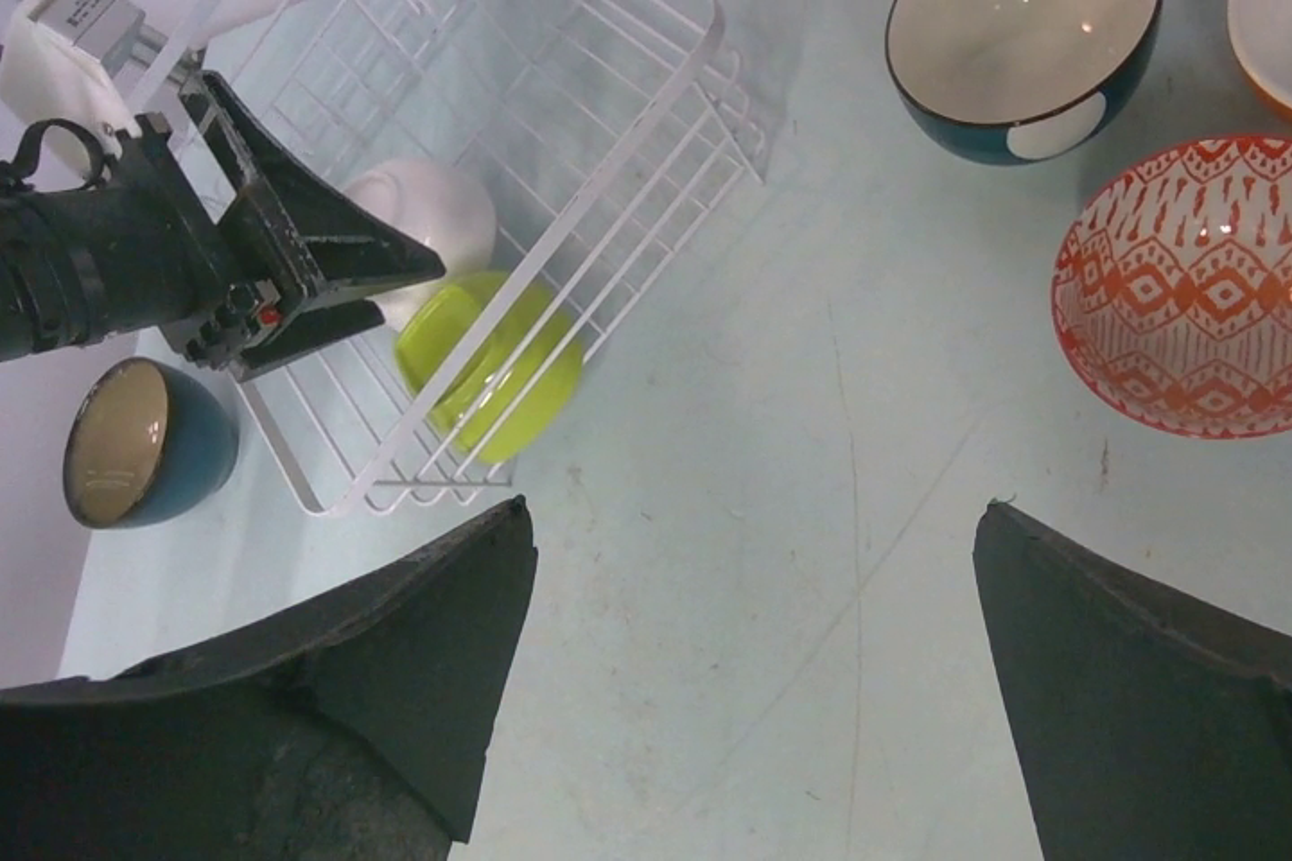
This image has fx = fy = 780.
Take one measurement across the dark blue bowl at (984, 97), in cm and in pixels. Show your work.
True span ≈ 10.1 cm
Opposite edges: (894, 82), (1138, 82)
Apparent span = 1138 - 894 = 244 px
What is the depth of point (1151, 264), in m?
0.321
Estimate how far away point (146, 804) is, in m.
0.056
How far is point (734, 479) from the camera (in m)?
0.405
